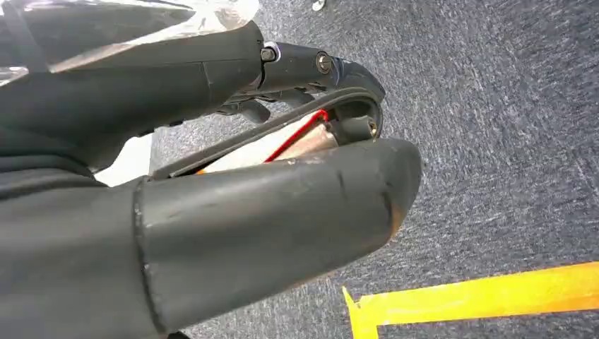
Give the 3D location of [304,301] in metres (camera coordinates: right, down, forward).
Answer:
(0.010, 0.202, 0.473)

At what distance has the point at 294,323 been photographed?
476 millimetres

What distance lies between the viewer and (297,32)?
616 mm

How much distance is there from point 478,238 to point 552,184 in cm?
8.8

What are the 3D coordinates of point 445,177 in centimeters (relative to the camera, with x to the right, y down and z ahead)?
(17.9, 0.7, 37.3)

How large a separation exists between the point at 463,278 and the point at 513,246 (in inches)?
2.45

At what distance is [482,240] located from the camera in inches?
13.11

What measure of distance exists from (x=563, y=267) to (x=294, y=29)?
1.878 ft

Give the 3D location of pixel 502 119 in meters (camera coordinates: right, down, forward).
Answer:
(0.233, -0.059, 0.348)

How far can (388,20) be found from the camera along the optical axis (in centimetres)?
48.1

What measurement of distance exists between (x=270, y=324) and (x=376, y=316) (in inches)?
7.91

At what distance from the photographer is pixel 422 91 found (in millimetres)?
418

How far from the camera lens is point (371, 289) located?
39.9 centimetres

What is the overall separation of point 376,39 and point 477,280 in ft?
1.219

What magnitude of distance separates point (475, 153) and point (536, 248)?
116mm

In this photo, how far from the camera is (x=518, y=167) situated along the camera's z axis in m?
0.328

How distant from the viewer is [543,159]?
0.315m

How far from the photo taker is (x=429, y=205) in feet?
1.237
